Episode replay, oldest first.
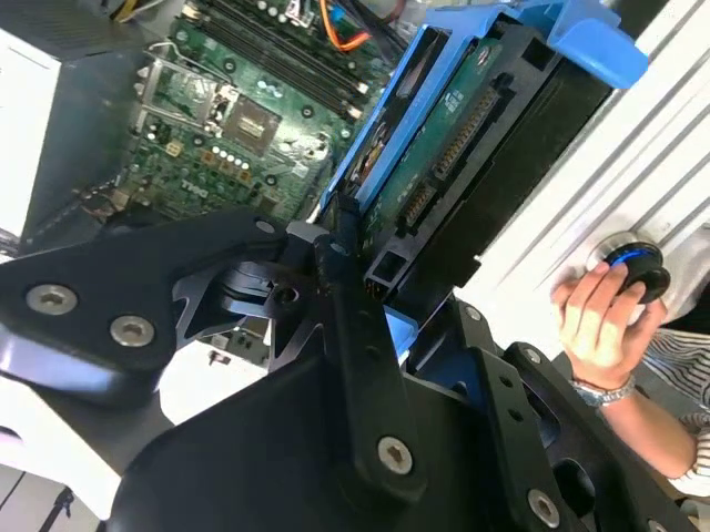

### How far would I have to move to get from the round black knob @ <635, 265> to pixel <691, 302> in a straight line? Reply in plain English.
I get 38.8 cm.

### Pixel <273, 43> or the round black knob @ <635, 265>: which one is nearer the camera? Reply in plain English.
That would be pixel <273, 43>.

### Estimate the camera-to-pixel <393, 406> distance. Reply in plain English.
Somewhere near 7.5 cm.

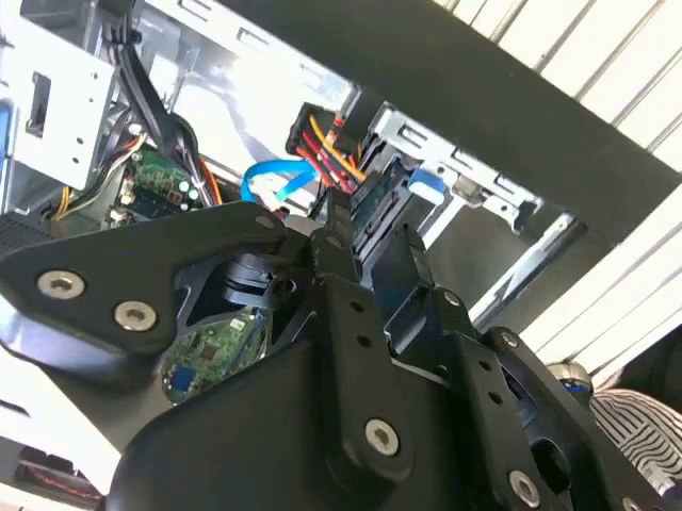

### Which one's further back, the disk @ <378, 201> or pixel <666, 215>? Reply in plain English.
Farther: pixel <666, 215>

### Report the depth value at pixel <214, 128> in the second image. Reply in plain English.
34.2 cm from the camera.

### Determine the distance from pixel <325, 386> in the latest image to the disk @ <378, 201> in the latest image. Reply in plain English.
About 14.1 cm apart.

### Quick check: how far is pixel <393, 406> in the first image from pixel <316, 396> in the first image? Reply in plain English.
Best guess: 1.4 cm.

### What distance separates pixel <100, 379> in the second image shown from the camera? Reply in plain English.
I'd say 6.7 cm.

